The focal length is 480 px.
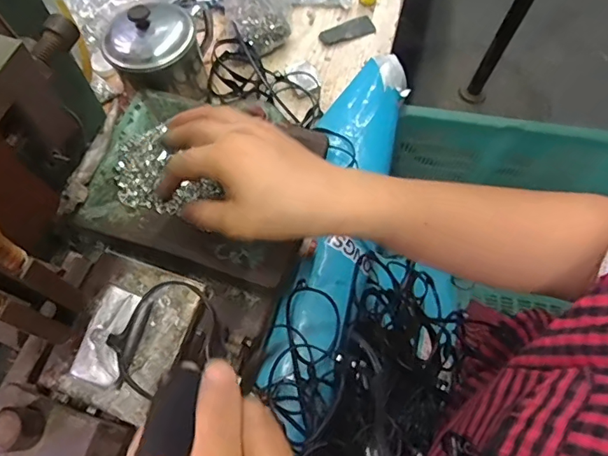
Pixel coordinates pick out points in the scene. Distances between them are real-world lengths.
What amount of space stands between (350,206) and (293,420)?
0.564 feet

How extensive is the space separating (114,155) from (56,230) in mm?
86

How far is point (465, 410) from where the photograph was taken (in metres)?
0.378

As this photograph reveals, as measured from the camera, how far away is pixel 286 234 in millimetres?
329

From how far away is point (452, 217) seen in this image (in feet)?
1.112

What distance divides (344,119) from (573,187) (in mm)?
1216

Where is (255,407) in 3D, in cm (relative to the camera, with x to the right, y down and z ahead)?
(-1.9, 7.0, 19.5)

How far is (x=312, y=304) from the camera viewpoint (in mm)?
465

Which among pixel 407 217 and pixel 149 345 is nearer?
pixel 149 345

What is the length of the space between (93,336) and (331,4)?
1.988 ft

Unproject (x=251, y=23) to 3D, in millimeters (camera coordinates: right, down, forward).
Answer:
(-68, -266, 605)

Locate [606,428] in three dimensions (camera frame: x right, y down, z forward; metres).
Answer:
(0.144, 0.095, 0.253)

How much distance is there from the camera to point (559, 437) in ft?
0.882

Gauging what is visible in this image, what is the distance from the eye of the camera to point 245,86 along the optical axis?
56.5cm

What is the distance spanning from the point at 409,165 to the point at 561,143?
0.419 m

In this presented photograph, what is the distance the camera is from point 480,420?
1.120 ft

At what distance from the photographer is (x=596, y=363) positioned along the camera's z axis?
0.938 feet

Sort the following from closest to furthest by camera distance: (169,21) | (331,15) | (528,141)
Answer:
1. (169,21)
2. (331,15)
3. (528,141)

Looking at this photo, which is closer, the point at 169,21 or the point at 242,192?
the point at 242,192

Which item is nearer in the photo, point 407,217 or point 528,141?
point 407,217

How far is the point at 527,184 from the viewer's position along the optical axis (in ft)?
5.117

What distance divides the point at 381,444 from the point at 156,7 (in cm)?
48.4

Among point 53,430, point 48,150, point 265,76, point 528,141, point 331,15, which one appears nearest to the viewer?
point 53,430
